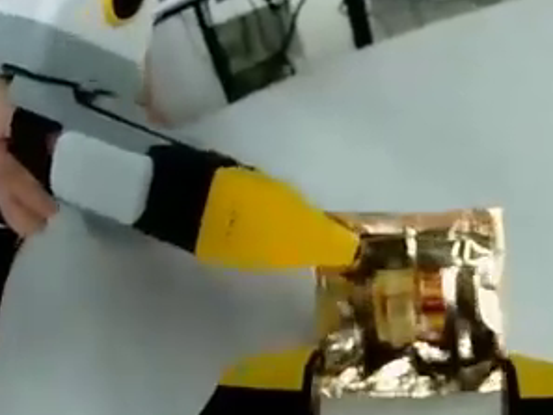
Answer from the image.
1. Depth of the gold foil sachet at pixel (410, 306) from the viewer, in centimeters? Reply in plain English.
It's about 11.2 centimetres away.
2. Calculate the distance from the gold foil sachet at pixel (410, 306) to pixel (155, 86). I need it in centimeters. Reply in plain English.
Estimated: 167.2 centimetres.
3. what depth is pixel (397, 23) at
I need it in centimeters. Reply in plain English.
The depth is 252.5 centimetres.
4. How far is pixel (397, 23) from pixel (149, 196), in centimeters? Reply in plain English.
It comes to 288.5 centimetres.
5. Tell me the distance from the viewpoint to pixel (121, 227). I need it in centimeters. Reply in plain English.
Depth: 29.3 centimetres.
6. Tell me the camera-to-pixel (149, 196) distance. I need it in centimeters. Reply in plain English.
11.0 centimetres.
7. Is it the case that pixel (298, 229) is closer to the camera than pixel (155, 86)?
yes
